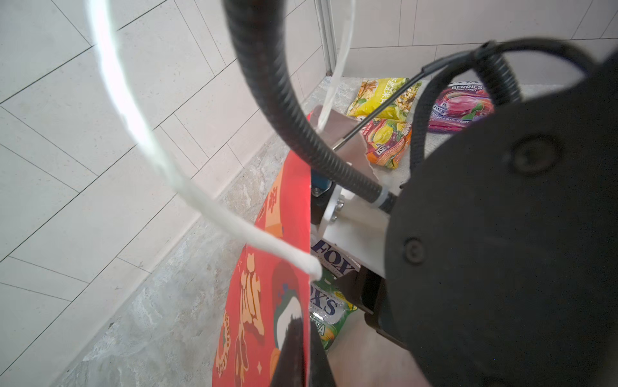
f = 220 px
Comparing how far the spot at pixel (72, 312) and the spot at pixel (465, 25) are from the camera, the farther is the spot at pixel (465, 25).
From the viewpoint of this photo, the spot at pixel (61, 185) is 36.8 cm away.
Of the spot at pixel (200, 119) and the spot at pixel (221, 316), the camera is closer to the spot at pixel (221, 316).
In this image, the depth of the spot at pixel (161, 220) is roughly 51.3 cm.
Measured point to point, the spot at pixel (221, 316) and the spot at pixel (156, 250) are 25.7 cm apart.
